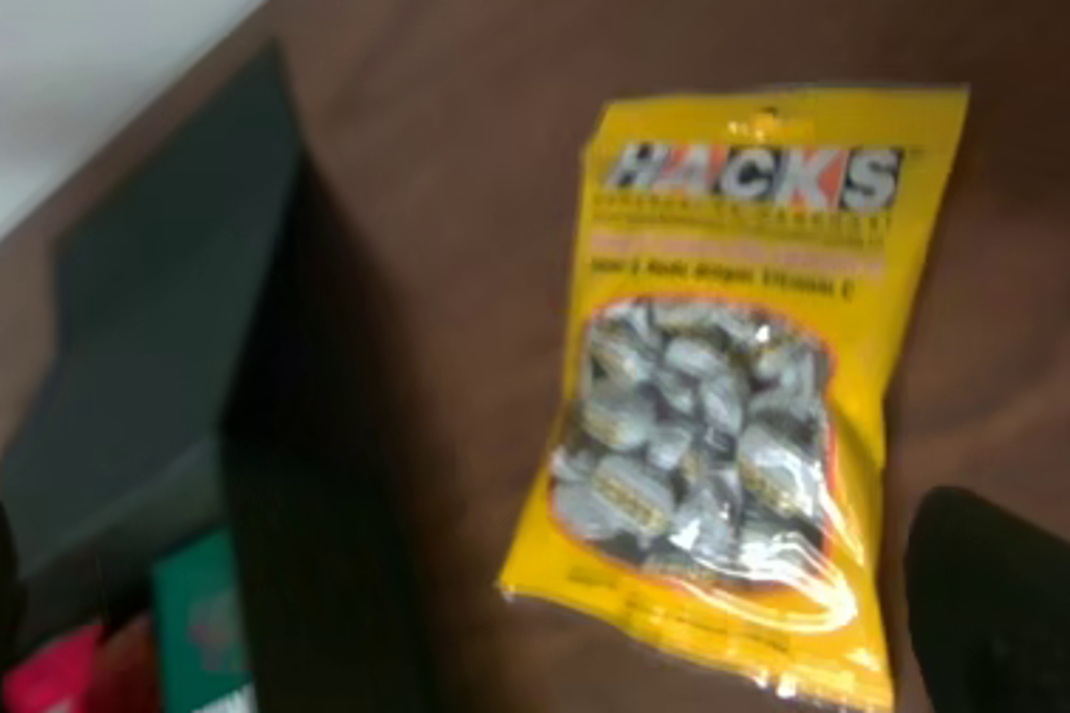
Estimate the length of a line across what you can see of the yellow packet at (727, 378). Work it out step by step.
Actual span ≈ 16.4 cm
Edges: (693, 661), (763, 94)
Apparent span = sqrt((763 - 693)^2 + (661 - 94)^2) = 571 px
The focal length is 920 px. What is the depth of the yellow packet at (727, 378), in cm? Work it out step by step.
Distance = focal length * actual span / apparent span = 920 * 16.4 / 571 = 26.4 cm
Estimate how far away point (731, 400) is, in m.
0.243
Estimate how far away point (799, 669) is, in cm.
22.7
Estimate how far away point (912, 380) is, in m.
0.240
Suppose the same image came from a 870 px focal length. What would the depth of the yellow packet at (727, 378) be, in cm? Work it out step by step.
Distance = focal length * actual span / apparent span = 870 * 16.4 / 571 = 25.0 cm
